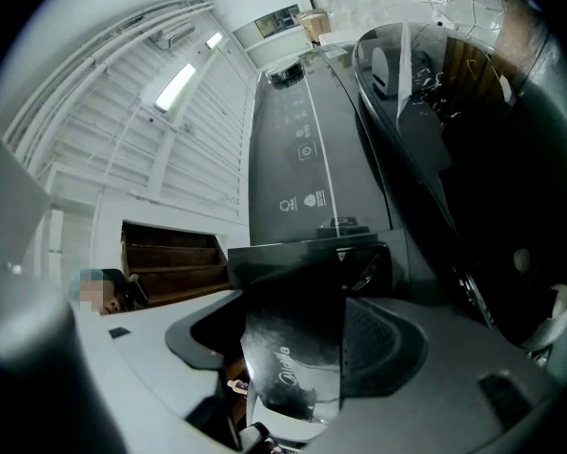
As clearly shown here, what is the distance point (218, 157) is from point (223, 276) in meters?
2.065

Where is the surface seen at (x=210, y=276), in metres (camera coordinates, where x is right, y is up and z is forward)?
(-0.877, -0.589, 1.590)

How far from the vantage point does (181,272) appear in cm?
126.6

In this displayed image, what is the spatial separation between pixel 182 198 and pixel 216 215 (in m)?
0.526

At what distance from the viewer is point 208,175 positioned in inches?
85.28

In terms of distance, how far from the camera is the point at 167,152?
4.367 feet

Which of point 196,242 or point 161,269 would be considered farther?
point 196,242

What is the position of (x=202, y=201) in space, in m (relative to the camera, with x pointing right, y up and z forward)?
(-1.242, 0.379, 2.041)

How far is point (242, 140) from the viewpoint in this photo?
3.121 meters

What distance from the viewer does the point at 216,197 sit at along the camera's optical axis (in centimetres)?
231.2

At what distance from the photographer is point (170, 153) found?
134.7 centimetres

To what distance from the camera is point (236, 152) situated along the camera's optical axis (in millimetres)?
2907

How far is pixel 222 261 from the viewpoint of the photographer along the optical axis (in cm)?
188.8

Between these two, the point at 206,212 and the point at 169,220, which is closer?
the point at 169,220

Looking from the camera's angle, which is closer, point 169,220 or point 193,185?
point 169,220

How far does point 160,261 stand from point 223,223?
1039 mm

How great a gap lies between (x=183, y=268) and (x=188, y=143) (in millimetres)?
1810

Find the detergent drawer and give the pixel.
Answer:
(295, 361)
